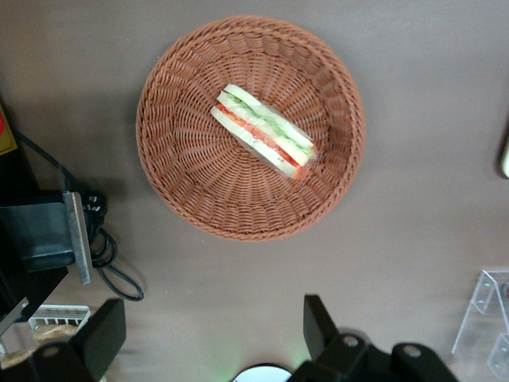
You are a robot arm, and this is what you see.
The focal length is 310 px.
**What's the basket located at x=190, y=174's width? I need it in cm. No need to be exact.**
29 cm wide.

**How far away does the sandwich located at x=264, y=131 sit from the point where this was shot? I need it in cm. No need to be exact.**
Depth: 35 cm.

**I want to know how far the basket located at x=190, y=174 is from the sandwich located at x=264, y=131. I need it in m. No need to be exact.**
Best guess: 0.16 m.

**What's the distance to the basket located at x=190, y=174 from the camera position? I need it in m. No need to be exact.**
Around 0.46 m.

